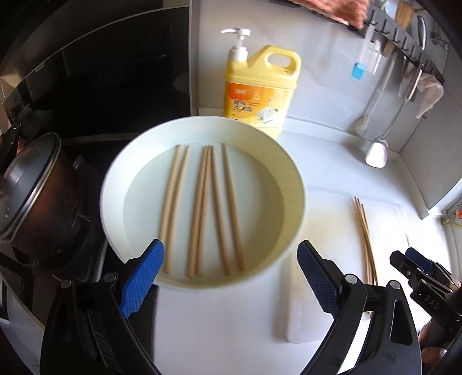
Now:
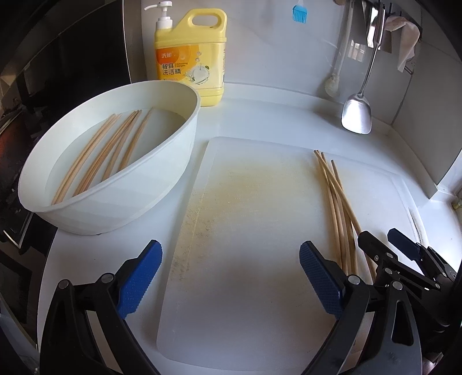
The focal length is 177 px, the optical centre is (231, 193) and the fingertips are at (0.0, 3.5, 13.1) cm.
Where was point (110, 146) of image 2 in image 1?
[203, 183]
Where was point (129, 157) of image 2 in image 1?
[233, 199]
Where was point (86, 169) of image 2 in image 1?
[188, 206]
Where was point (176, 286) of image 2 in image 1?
[297, 301]
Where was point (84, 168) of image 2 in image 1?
[184, 205]
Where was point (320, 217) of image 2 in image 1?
[357, 252]
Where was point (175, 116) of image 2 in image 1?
[252, 159]
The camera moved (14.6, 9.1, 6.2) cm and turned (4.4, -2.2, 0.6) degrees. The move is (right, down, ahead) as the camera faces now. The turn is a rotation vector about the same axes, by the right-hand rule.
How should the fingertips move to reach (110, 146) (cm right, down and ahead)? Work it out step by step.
Same point in image 1: (203, 183)
Lens distortion: too large to triangulate
Depth by eye ≈ 20.7 cm
Right of the camera ≈ -17.5 cm
Down from the camera ≈ -6.7 cm
From the fingertips = (right, down, depth) - fingertips = (-17.5, -6.7, 20.7) - (0.0, 3.5, 13.1) = (-17.5, -10.2, 7.6) cm
Between the fingers? no
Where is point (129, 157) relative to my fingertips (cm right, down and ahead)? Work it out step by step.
Same point in image 1: (233, 199)
Lens distortion: too large to triangulate
Depth by eye ≈ 19.8 cm
Right of the camera ≈ -13.1 cm
Down from the camera ≈ -4.6 cm
From the fingertips = (right, down, depth) - fingertips = (-13.1, -4.6, 19.8) - (0.0, 3.5, 13.1) = (-13.1, -8.1, 6.7) cm
Between the fingers? no
